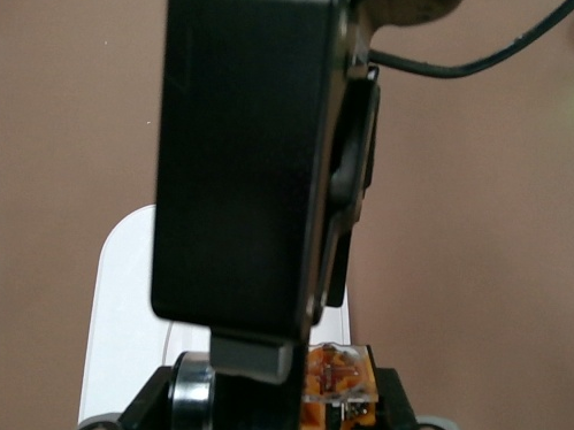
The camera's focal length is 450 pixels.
What depth does the camera see the switch at (x=335, y=413) at? Tell me briefly.
Answer: Maybe 124 mm.
Given the surface at (x=239, y=151) and the surface at (x=467, y=268), return the one farther from the camera. Answer in a sentence.
Answer: I think the surface at (x=467, y=268).
Range to the surface at (x=232, y=273)? Answer in a sentence.
Answer: I'd estimate 88 mm.
